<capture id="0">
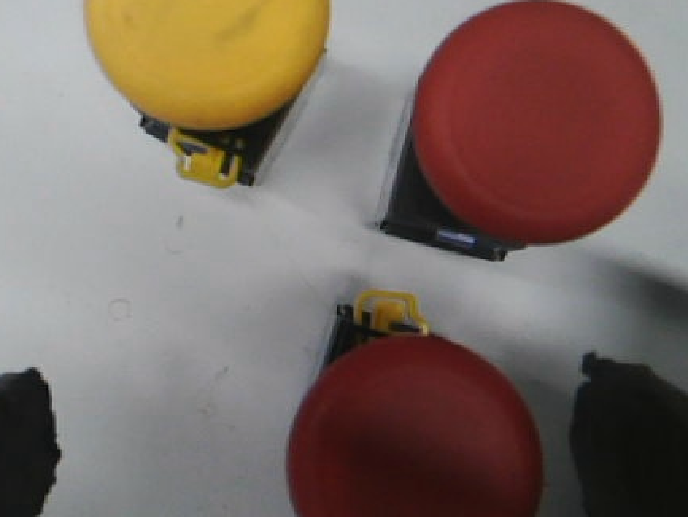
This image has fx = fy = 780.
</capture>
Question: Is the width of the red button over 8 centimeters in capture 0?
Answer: No

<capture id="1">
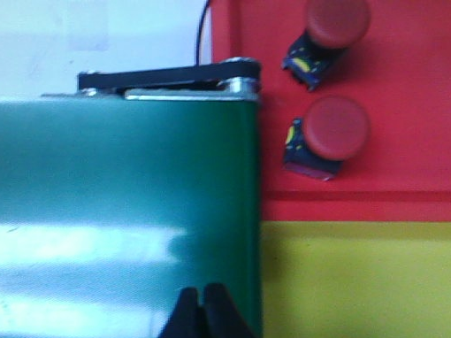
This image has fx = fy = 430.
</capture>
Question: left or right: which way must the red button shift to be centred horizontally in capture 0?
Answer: Left

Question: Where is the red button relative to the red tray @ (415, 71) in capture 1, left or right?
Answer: Left

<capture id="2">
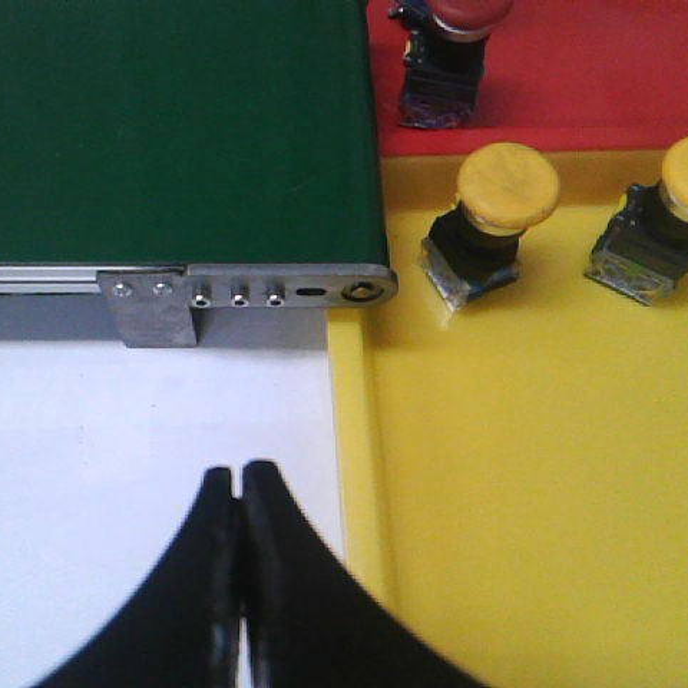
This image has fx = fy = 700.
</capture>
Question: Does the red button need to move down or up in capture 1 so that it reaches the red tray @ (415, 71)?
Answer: Up

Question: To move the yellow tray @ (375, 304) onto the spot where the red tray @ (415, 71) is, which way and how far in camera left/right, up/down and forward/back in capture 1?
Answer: Right 3.9 centimeters; up 17.3 centimeters; forward 2.3 centimeters

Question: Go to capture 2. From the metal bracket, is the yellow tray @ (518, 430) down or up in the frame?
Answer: Down

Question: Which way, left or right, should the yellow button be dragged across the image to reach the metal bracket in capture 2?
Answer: Left

